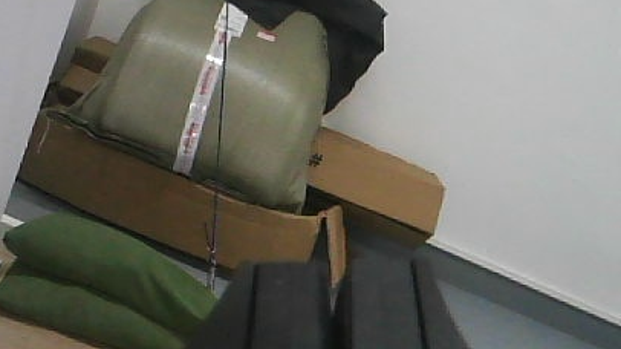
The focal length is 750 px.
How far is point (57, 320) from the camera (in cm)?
150.8
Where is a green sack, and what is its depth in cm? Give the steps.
Location: (84, 253)
Endpoints: (99, 292), (126, 234)
Size in the image = sqrt((126 - 99)^2 + (292 - 234)^2) = 64 px
Real size: about 12.8 cm
Distance = focal length * real size / size in the image = 750 * 12.8 / 64 = 150.0 cm
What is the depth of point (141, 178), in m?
1.943
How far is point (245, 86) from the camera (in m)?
1.927
